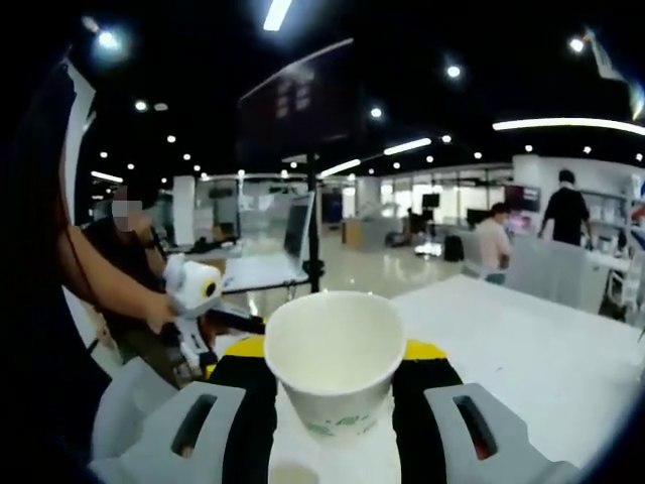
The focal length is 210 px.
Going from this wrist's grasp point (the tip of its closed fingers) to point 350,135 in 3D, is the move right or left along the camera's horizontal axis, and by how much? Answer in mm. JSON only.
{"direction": "right", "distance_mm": 31}

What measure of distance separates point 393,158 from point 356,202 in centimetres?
161.1

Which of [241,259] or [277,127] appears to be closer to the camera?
[277,127]

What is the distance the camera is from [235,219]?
19.492 feet

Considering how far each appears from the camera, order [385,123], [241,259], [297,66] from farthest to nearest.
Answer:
[385,123] > [241,259] > [297,66]

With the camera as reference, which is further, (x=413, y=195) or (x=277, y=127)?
(x=413, y=195)

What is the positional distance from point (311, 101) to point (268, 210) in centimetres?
604.9

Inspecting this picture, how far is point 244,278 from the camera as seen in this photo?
62.2cm

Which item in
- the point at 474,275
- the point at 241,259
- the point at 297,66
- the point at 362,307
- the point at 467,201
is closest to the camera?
the point at 362,307

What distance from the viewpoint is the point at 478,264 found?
66.30 inches

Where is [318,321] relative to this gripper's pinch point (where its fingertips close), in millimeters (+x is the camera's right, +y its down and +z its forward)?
(-19, -13, -13)

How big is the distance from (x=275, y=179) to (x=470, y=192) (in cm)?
563.5

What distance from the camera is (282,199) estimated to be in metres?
6.24

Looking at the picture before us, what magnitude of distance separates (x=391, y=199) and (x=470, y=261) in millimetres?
4015

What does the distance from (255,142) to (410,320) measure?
0.83 metres

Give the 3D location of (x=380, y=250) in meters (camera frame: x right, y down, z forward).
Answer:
(1.248, 0.144, 5.566)

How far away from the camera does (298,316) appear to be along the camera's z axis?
0.354 ft

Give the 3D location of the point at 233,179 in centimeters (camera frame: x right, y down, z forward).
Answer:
(-301.4, -196.6, 574.8)

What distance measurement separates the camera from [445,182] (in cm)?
507.6

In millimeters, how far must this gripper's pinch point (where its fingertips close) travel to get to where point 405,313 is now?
630

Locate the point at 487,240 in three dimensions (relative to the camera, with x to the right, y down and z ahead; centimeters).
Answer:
(143.8, -4.3, 162.4)

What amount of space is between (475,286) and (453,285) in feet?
0.40

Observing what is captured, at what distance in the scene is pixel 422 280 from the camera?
3412mm

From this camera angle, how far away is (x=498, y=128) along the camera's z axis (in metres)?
2.24

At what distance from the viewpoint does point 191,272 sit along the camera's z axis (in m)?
0.25

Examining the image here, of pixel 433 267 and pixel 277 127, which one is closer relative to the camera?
pixel 277 127

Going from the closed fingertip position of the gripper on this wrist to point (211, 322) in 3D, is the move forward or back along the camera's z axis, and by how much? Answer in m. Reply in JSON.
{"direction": "forward", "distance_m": 0.163}
